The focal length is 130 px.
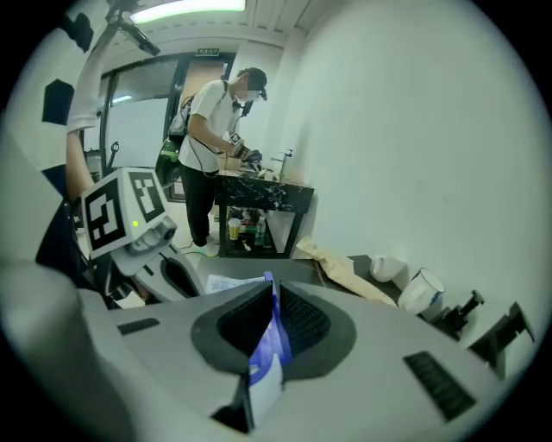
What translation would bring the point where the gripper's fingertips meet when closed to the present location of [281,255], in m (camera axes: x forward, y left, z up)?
(0.774, -0.047, -0.208)

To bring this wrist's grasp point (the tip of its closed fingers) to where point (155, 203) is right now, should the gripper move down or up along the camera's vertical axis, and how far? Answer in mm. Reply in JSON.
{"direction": "up", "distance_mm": 70}

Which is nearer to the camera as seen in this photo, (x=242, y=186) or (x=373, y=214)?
(x=373, y=214)

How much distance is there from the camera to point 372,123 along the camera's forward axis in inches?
13.36

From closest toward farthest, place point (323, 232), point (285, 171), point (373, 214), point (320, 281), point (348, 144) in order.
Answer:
point (320, 281)
point (373, 214)
point (348, 144)
point (323, 232)
point (285, 171)

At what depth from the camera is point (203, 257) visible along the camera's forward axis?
23.8 centimetres

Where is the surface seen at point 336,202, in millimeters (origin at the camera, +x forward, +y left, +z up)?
(526, -261, 68)

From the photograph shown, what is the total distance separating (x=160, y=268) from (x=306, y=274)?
250 mm

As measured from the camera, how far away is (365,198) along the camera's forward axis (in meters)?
0.388

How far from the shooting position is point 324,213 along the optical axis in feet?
1.968

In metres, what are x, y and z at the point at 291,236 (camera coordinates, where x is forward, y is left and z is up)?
(0.816, -0.097, -0.113)

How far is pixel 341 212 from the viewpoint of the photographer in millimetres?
492

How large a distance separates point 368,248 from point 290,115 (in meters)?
1.436

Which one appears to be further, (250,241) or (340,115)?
(250,241)

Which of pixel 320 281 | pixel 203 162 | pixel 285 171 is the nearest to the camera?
pixel 320 281

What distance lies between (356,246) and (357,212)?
11.9 cm

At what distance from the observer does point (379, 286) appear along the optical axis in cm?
24.8

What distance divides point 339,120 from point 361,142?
0.212 meters

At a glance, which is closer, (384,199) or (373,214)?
(384,199)

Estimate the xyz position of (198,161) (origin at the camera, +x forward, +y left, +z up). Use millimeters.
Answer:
(756, 514, 378)

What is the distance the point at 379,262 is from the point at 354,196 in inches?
10.42

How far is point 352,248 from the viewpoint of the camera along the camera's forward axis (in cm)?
42.5

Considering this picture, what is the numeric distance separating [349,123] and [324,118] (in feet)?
0.776

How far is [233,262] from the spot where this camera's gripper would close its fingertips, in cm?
16.1

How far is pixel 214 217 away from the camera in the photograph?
163.2 cm

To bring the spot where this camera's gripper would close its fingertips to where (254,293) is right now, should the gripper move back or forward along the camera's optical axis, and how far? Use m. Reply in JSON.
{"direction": "back", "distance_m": 0.023}

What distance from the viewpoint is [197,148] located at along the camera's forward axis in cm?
70.8
